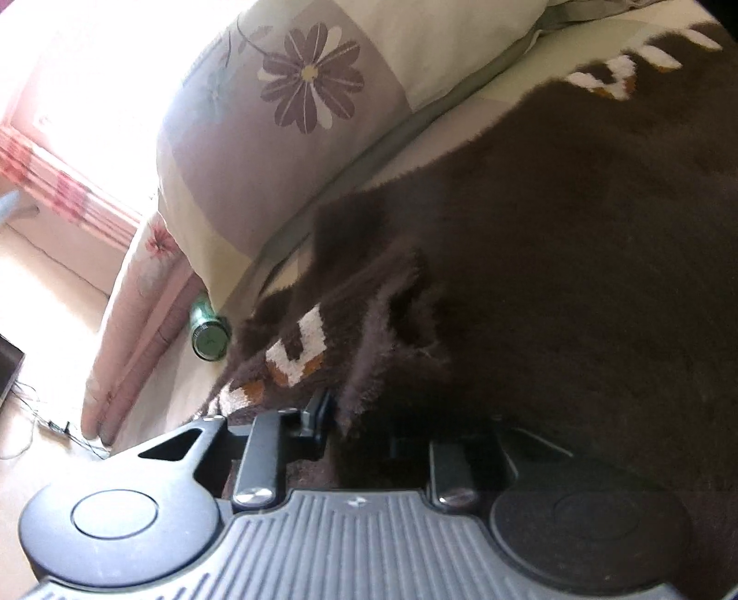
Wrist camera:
Out of the spot at (209, 210) and the spot at (439, 476), which one is the farther away?
1: the spot at (439, 476)
2: the spot at (209, 210)
-> 2
Compute the norm of the vector from the spot at (209, 210) to the spot at (100, 321).
1: 115.9 centimeters
2: 231.0 centimeters
-> 2
Under 300 centimeters from the camera, the spot at (100, 321)?
1: No
2: Yes
-> 2
When you look at this photo, can you tell me which of the two, the spot at (630, 230) or the spot at (539, 108), is positioned farther away from the camera that took it?
1: the spot at (539, 108)
2: the spot at (630, 230)
-> 1
